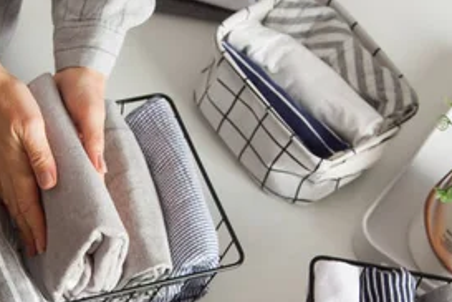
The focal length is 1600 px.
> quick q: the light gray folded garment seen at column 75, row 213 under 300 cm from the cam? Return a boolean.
true
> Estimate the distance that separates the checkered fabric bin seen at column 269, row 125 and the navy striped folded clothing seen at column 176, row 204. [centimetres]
Best guess: 16.2 cm.
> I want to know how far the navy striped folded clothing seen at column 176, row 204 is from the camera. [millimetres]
The camera is 1519 mm from the navy striped folded clothing seen at column 176, row 204.
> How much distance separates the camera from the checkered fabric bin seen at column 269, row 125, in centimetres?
161.7 cm, roughly.
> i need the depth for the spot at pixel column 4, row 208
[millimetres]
It's about 1514 mm away.
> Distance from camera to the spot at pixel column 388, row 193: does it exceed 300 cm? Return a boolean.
false
